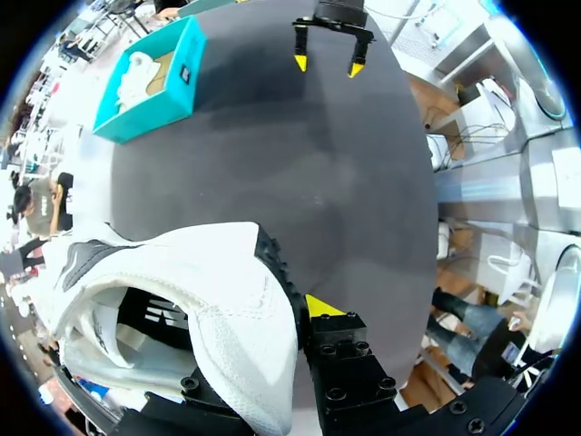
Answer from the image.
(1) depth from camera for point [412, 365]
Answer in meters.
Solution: approx. 0.444 m
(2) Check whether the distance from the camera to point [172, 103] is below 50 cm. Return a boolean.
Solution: true
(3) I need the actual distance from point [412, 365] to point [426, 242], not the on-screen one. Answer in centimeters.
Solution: approx. 47.7 cm
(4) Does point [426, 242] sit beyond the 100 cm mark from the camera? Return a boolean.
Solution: false
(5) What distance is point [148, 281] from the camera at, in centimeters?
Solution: approx. 6.2 cm
